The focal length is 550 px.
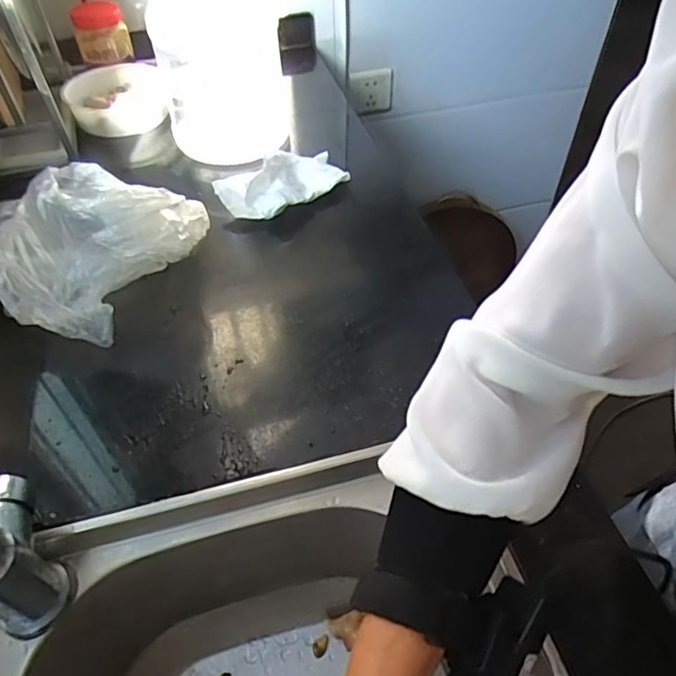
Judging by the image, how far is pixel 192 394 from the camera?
478 mm

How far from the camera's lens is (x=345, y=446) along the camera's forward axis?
0.443 m

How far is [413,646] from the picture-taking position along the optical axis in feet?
0.893

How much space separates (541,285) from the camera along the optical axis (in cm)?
26.6

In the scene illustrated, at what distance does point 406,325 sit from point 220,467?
222mm

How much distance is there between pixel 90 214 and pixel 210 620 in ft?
1.266

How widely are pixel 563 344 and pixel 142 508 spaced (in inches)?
12.62

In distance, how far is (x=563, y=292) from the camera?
252 millimetres

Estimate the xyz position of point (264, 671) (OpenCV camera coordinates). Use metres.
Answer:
(-0.069, 0.316, 0.520)

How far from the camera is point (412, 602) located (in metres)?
0.289

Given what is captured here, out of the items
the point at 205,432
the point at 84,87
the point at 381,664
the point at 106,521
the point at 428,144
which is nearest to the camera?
the point at 381,664

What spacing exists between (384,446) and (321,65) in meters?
1.266

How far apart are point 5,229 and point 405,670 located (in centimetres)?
53.1

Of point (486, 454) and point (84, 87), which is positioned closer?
point (486, 454)

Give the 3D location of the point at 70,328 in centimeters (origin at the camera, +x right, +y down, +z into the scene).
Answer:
(-24.0, -0.9, 49.3)

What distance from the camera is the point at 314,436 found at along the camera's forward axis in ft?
1.481

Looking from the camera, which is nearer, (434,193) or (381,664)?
(381,664)

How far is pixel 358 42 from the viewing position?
4.586 feet

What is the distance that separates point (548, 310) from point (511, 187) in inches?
62.71

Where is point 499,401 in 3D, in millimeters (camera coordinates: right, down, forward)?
(85, 33, 288)

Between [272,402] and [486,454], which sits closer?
[486,454]

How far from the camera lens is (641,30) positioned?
4.287 ft

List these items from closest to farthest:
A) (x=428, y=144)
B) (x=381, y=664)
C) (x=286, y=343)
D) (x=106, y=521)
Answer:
(x=381, y=664)
(x=106, y=521)
(x=286, y=343)
(x=428, y=144)
